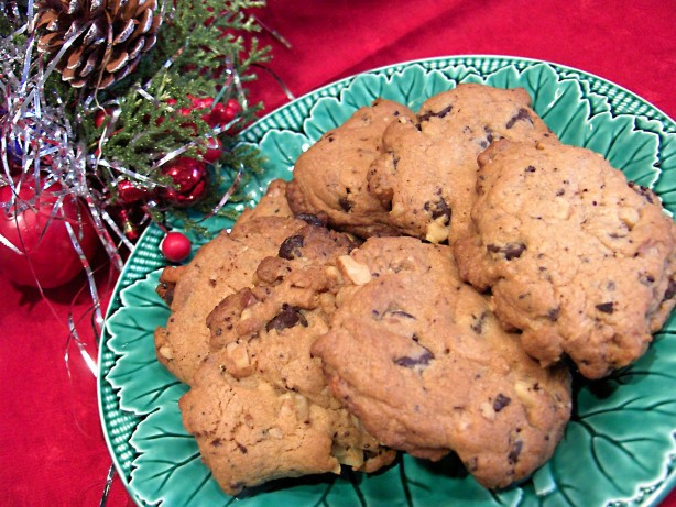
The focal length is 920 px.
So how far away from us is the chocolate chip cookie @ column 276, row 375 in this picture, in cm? 25.9 centimeters
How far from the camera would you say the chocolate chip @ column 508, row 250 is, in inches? 9.6 inches
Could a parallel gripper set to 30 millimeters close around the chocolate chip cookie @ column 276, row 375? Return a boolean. false
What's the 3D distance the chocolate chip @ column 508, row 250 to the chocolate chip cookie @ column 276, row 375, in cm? 7.3 centimeters
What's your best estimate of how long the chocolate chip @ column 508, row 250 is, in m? 0.010 meters
